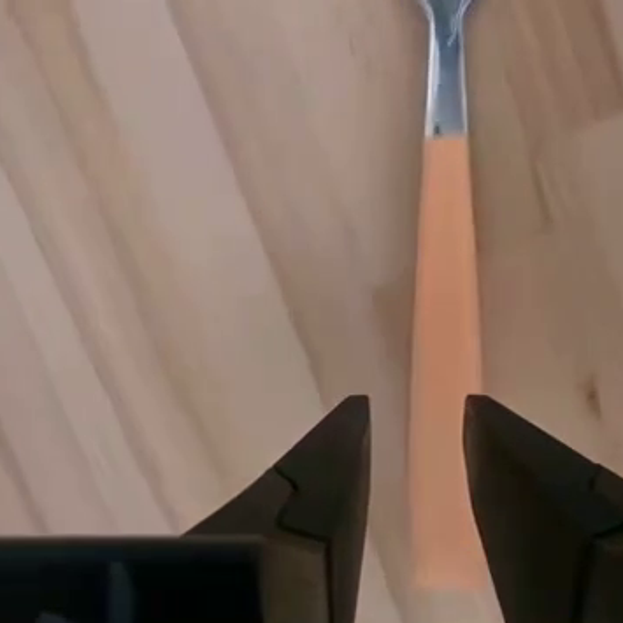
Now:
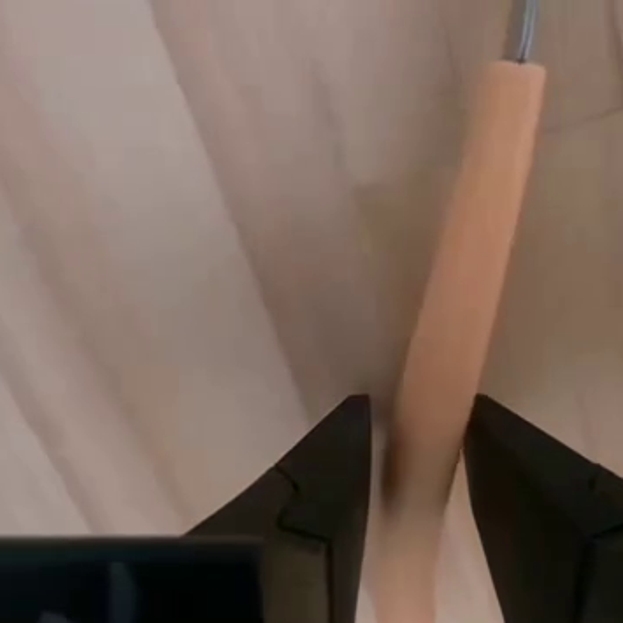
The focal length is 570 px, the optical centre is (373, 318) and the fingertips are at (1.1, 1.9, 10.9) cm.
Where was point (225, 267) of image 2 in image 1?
[276, 329]
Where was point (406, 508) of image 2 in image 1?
[416, 520]
